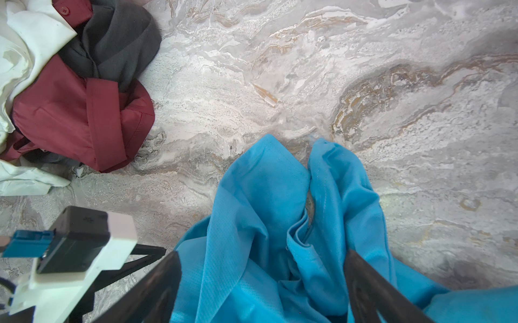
Where does the dark red garment at (70, 106) sit, left or right, with respect to the gripper? Reply in plain English.
That's left.

how far forward must the claw go to be level with the dark red garment at (70, 106)
A rough figure will do. Reply in plain English.
Roughly 0.20 m.

